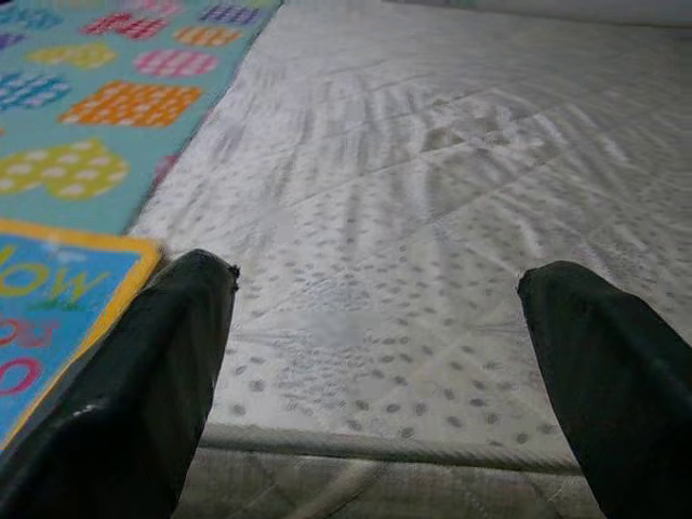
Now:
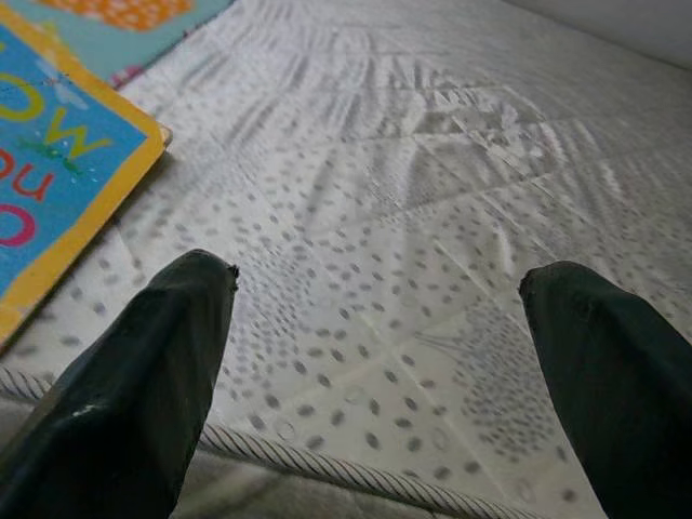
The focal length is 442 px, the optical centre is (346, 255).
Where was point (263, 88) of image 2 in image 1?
[280, 146]
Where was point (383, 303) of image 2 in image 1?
[433, 306]
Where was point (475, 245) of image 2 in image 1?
[502, 239]
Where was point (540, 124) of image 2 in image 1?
[534, 116]
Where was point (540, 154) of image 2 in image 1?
[540, 143]
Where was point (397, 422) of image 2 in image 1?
[471, 403]
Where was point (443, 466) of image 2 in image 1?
[522, 432]
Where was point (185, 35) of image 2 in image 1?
[204, 117]
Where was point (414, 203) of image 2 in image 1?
[437, 215]
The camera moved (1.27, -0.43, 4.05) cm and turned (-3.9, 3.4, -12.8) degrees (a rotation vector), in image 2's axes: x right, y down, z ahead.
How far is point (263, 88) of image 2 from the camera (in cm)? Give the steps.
In image 1: (280, 146)
Lens distortion: small
Corrected for the turn = (280, 146) rotated by (3.9, -3.4, 12.8) degrees = (282, 97)
Parallax in x = 282 − 263 = 19 px
Pixels from centre = 282 − 346 = -64 px
Depth = (focal length × move right − pixels from centre × move ahead) ÷ parallax = (442 × 1.27 − (-64) × 4.05) ÷ 19 = (561.34 − (-259.2)) ÷ 19 = 820.54 ÷ 19 = 43.2 cm
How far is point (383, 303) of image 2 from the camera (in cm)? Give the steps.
In image 1: (433, 306)
Lens distortion: small
Corrected for the turn = (433, 306) rotated by (3.9, -3.4, 12.8) degrees = (396, 290)
Parallax in x = 396 − 383 = 13 px
Pixels from centre = 396 − 346 = 50 px
Depth = (focal length × move right − pixels from centre × move ahead) ÷ parallax = (442 × 1.27 − 50 × 4.05) ÷ 13 = (561.34 − 202.5) ÷ 13 = 358.84 ÷ 13 = 27.6 cm
